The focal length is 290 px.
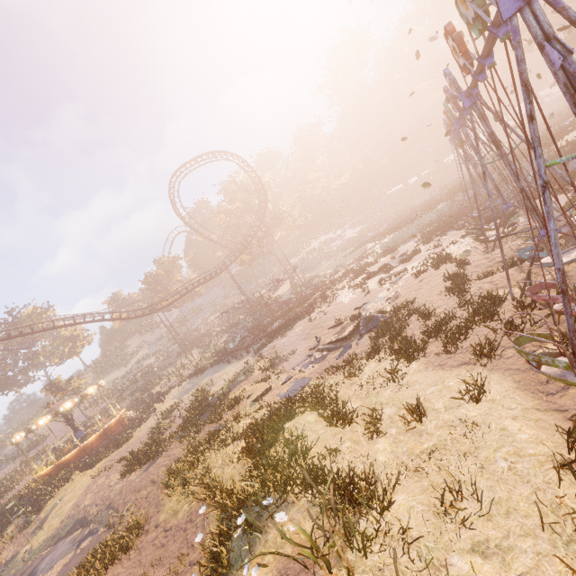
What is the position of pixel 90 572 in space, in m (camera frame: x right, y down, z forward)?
(-6.08, 8.77, 8.87)

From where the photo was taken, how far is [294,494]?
6.23 metres

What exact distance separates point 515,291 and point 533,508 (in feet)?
27.2

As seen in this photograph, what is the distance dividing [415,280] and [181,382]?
2734 centimetres

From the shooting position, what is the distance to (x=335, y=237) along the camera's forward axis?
65125 millimetres

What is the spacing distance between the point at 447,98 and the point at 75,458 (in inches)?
1383

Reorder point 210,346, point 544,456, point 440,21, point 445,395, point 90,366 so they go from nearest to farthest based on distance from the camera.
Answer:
point 544,456 < point 445,395 < point 210,346 < point 440,21 < point 90,366

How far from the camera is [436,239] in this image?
22750 mm

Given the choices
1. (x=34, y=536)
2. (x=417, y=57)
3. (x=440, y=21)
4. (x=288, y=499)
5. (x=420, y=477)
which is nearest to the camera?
(x=420, y=477)

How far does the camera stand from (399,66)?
6375cm

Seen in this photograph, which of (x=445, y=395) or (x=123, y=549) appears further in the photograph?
(x=123, y=549)

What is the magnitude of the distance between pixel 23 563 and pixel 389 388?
19398 mm

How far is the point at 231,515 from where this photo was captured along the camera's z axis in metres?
6.59

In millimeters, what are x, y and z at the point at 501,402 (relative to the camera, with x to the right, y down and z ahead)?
(4569, 2453, 6156)

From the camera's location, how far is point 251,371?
62.7 ft

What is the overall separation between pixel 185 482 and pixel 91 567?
3.44 metres

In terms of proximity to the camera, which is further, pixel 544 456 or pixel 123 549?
pixel 123 549

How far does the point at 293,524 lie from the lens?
15.7 ft

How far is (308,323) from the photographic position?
2155 cm

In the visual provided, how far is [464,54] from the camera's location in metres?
6.13

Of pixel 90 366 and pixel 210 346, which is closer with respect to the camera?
pixel 210 346

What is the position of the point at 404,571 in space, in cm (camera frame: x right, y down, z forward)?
(169, 412, 418)

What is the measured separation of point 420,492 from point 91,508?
54.4 feet
